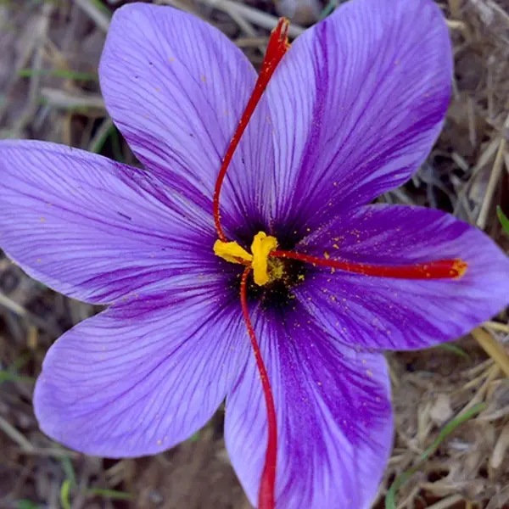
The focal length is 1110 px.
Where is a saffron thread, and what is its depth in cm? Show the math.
Location: (269, 403)
Endpoints: (247, 267), (274, 506)
Apparent span = √((274 − 247)² + (506 − 267)²) = 241 px
Physical span ≈ 2.8 cm
Distance = focal length × physical span ÷ apparent span = 1110 × 2.8 ÷ 241 = 12.9 cm
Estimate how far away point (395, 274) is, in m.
0.128
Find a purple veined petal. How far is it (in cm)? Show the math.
Location: (187, 105)
Endpoints: (123, 7), (259, 217)
Apparent span = √((259 − 123)² + (217 − 7)²) = 250 px
Physical span ≈ 3.1 cm
Distance = focal length × physical span ÷ apparent span = 1110 × 3.1 ÷ 250 = 13.8 cm
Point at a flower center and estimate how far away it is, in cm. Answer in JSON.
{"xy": [254, 259], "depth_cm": 13.6}
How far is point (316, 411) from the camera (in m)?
0.135
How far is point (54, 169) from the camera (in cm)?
13.9
